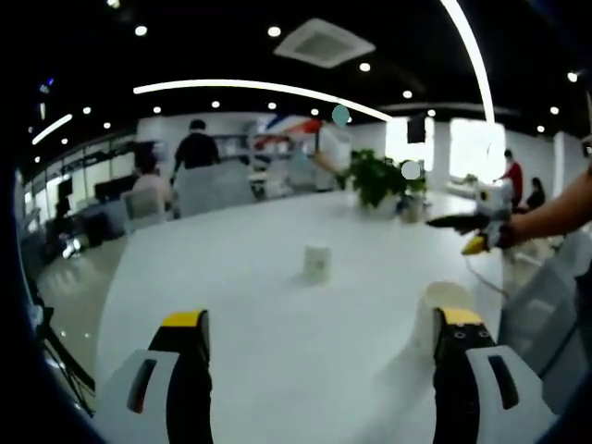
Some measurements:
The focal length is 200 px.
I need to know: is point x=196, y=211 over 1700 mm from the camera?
no
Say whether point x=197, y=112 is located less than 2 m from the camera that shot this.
no
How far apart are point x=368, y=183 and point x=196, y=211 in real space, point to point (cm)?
89.8 cm
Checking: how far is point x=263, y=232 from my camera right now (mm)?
692 mm
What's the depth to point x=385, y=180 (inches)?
30.3 in
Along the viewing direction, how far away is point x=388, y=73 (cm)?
273.6 cm
